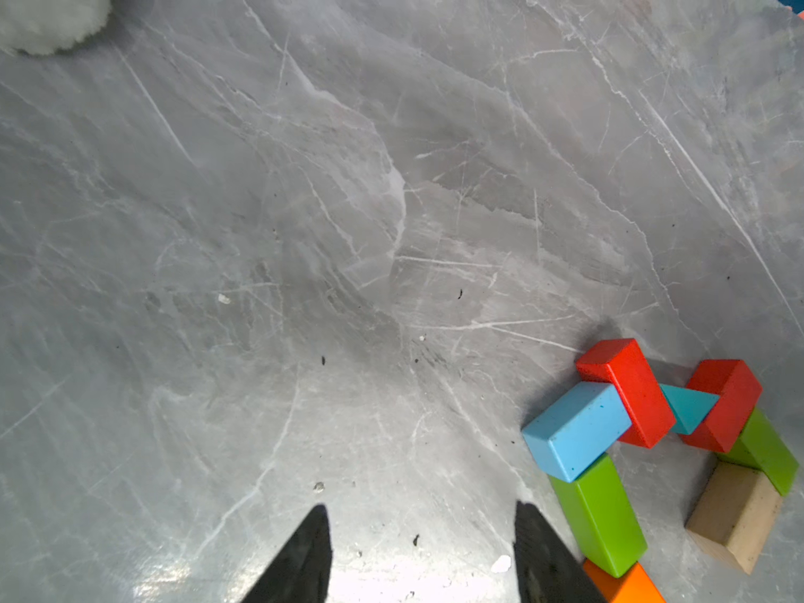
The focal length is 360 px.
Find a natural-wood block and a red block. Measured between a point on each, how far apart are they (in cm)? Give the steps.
Natural-wood block: at (735, 511), depth ~ 24.6 cm
Red block: at (614, 361), depth ~ 22.0 cm
Gap in the image plane ~ 14.0 cm
Depth gap = 24.6 - 22.0 = 2.6 cm
Distance = sqrt(gap in the image plane**2 + depth gap**2) = sqrt(14.0**2 + 2.6**2) = 14.2 cm
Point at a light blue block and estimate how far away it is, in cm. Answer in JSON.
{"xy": [582, 423], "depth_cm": 20.8}
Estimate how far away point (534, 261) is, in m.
0.24
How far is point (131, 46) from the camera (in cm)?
18.0
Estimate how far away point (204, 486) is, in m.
0.17
